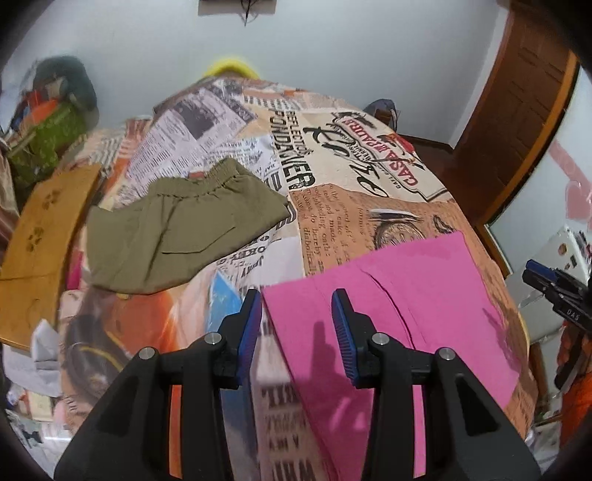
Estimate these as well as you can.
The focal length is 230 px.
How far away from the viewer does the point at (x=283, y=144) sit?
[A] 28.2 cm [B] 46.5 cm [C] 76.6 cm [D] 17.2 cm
B

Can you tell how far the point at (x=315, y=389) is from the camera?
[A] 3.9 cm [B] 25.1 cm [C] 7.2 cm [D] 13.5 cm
D

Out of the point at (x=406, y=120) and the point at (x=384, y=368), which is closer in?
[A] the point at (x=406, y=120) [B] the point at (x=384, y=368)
B

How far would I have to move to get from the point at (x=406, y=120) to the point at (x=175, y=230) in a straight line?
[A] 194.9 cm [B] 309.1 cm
A

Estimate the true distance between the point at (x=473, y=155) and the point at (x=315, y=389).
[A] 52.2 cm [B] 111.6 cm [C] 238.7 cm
C

